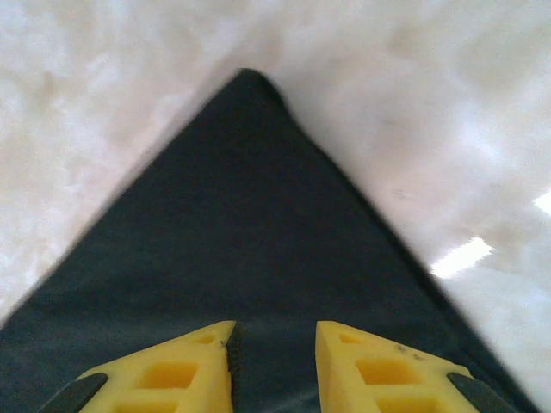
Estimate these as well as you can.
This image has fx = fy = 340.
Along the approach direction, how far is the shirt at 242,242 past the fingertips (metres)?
0.070 metres.
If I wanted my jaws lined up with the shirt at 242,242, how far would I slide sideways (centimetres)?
Left by 1.6 centimetres.
